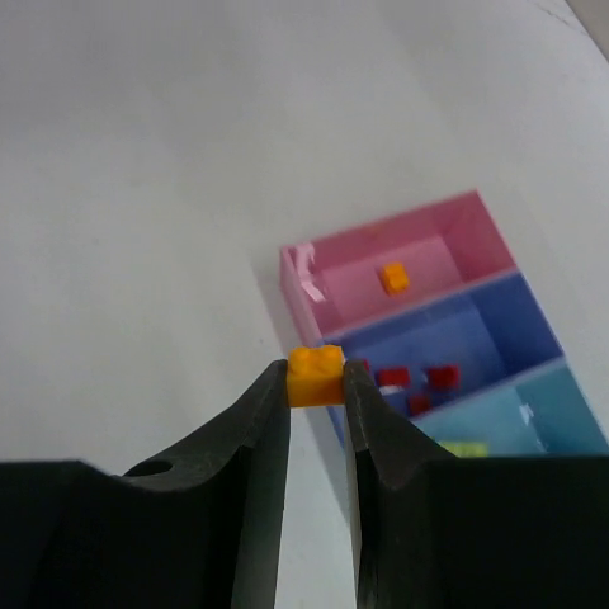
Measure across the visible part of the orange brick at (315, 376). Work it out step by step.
True span ≈ 1.6 cm
Edges: (315, 348), (315, 405)
Span in pixels = 405 − 348 = 57 px
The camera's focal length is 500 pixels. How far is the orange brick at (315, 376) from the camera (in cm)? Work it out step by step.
Depth = focal length × true span ÷ span in pixels = 500 × 1.6 ÷ 57 = 14.0 cm
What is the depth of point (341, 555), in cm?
36.3
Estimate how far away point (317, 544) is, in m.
0.36
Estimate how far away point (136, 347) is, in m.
0.39
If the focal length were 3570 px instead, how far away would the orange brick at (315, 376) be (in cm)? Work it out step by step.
Depth = focal length × true span ÷ span in pixels = 3570 × 1.6 ÷ 57 = 100.2 cm
